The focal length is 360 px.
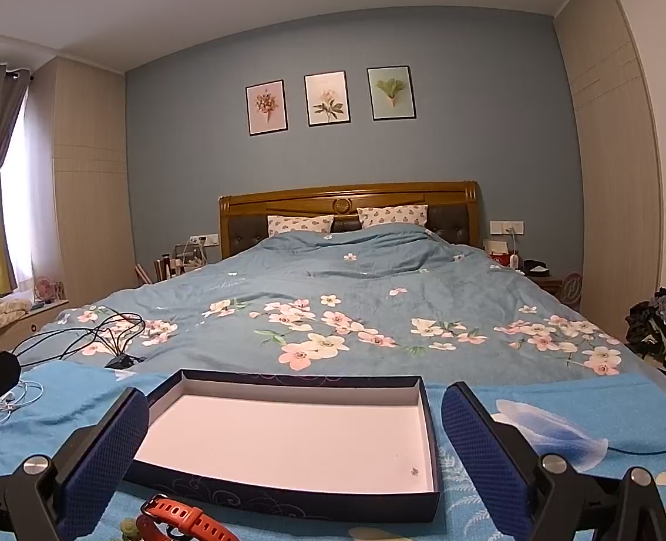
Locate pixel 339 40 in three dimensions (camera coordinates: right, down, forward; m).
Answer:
(0.089, -1.674, 2.243)

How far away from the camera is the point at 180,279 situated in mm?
1568

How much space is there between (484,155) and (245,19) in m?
1.977

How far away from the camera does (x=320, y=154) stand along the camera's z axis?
7.951 ft

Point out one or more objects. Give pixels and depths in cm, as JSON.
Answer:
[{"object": "orange watch", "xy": [188, 534], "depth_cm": 14.8}, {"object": "open dark blue box", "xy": [291, 503], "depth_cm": 21.9}]

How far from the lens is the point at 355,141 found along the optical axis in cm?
236.4

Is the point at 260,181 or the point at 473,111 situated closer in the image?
the point at 473,111

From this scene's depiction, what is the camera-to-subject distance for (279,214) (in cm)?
242.1

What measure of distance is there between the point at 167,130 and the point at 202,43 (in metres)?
0.807

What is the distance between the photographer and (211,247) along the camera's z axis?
2675mm

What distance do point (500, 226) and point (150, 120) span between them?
9.397ft

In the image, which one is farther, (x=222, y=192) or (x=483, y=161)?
(x=222, y=192)

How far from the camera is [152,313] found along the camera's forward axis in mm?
1117

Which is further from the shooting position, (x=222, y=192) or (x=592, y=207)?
(x=222, y=192)

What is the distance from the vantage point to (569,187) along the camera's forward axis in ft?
6.988

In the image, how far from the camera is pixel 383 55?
221.6cm

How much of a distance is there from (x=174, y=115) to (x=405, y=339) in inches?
105.52

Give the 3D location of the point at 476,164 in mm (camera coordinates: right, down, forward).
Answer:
(984, -722, 2244)
